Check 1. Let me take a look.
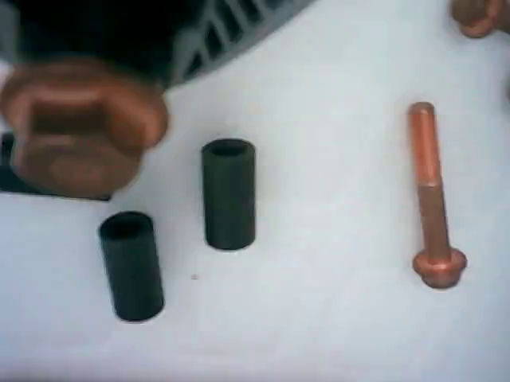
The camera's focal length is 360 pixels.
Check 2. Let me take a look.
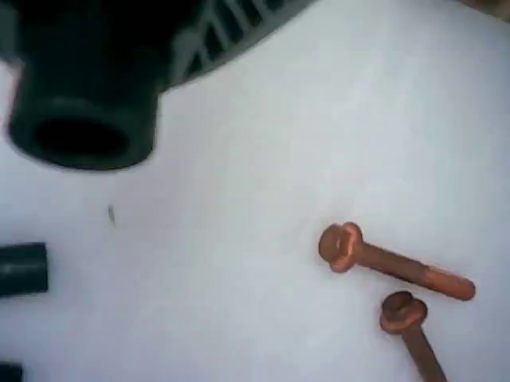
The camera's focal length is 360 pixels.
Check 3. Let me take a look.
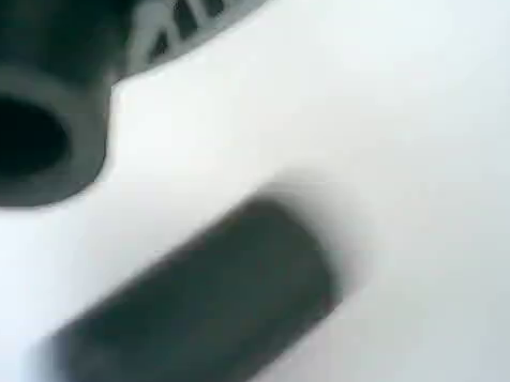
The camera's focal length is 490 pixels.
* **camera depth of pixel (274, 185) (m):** 0.180
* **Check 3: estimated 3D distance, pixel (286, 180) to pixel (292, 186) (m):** 0.003
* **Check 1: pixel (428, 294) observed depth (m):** 0.205
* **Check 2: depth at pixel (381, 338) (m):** 0.259
